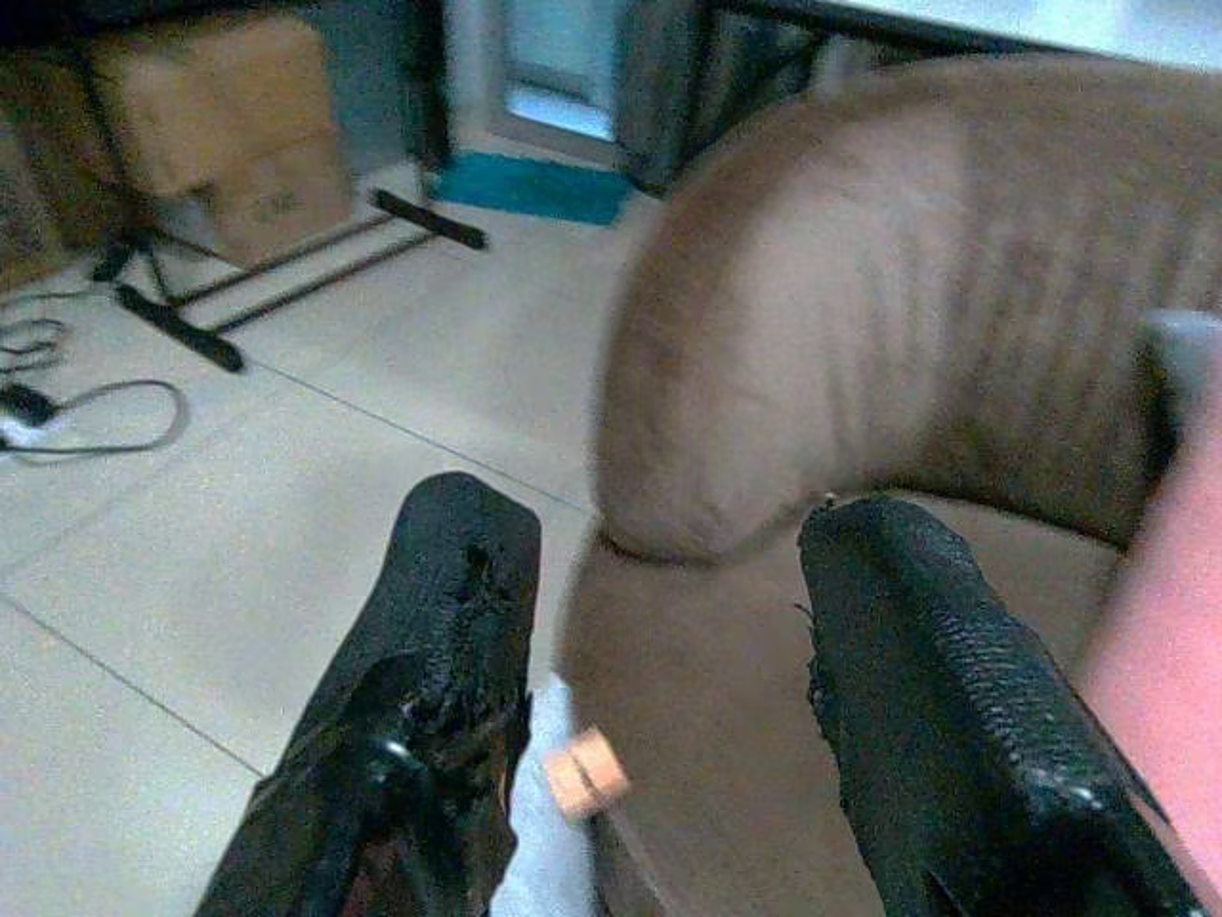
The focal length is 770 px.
1. Tell me the width of the small tan tag in the real world. (in centimeters) Return JSON.
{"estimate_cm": 4.8}
2. What's the depth to the small tan tag? (in centimeters) Return JSON.
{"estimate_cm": 52.2}
